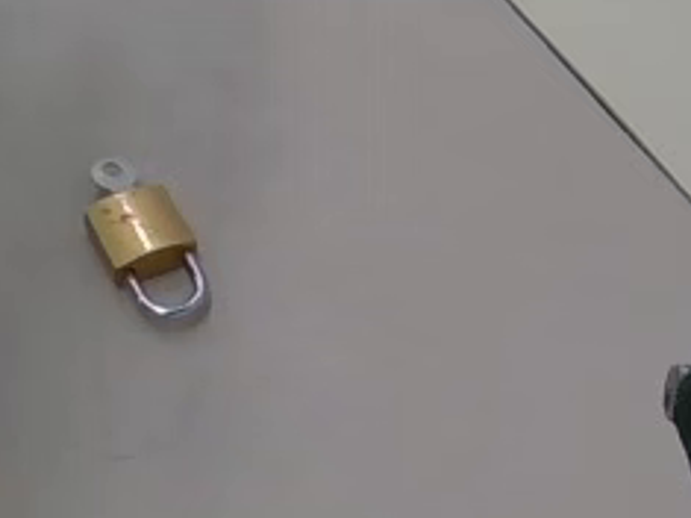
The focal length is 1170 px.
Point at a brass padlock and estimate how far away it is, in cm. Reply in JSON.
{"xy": [139, 228], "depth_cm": 29.7}
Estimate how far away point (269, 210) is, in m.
0.317
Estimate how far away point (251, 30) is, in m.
0.363
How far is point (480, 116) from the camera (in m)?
0.348
